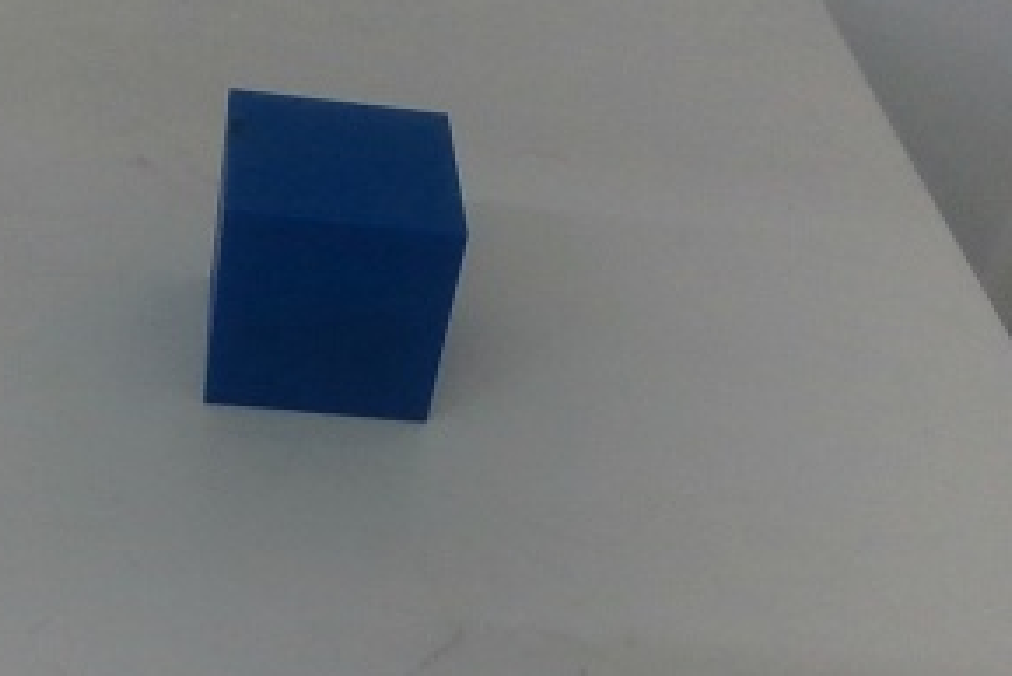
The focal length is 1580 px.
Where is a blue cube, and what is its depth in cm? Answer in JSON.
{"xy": [337, 264], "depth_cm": 33.0}
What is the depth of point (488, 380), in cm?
37.2
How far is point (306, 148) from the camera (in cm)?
34.7
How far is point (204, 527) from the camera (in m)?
0.316
